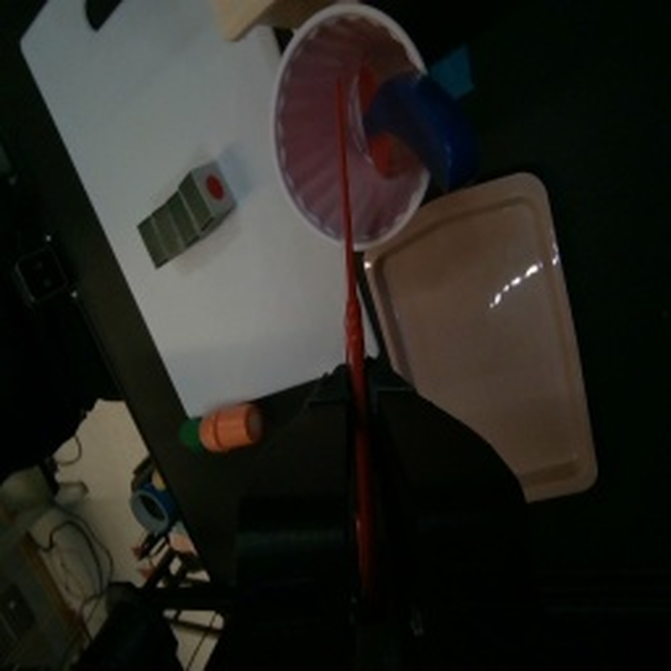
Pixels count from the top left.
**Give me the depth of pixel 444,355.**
Approximately 14.7 inches.

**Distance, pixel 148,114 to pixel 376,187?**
The distance is about 10.3 inches.

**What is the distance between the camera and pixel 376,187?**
Its depth is about 11.3 inches.

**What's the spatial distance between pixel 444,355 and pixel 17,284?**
Around 20.0 inches, point to point.

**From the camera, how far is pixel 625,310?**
Roughly 12.2 inches from the viewpoint.

